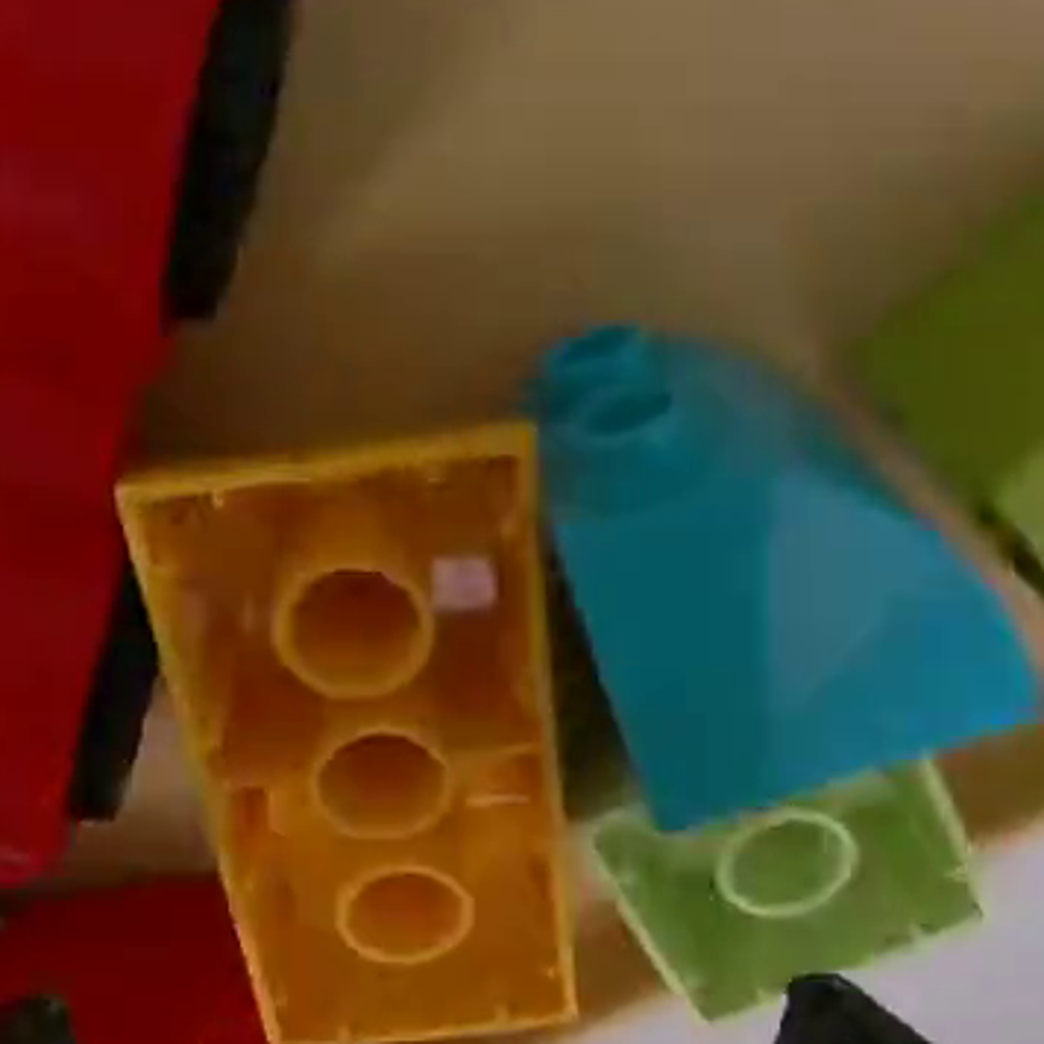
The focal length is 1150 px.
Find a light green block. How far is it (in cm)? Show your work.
Position in the image: (787, 884)
Edge pixels: (630, 927), (961, 816)
Span in pixels = sqrt((961 - 630)**2 + (927 - 816)**2) = 349 px
Actual span ~ 3.4 cm
Depth = focal length * actual span / span in pixels = 1150 * 3.4 / 349 = 11.2 cm
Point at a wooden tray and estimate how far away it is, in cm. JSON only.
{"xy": [582, 180], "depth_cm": 10.1}
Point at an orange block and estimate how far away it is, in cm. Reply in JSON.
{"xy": [382, 766], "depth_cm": 10.7}
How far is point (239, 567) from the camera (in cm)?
9.6
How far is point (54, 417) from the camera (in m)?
0.084
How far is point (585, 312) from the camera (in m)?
0.107
